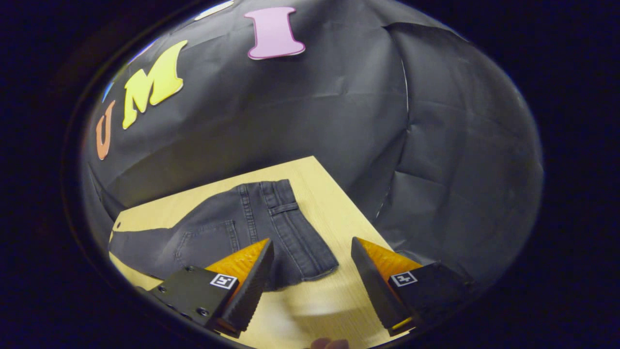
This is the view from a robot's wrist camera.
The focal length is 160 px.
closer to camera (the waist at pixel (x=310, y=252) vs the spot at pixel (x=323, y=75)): waist at pixel (x=310, y=252)
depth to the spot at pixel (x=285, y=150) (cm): 50.6
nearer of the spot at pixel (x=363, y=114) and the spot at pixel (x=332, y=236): spot at pixel (x=332, y=236)
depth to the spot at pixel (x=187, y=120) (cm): 32.1
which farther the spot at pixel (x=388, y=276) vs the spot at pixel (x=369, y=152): spot at pixel (x=369, y=152)
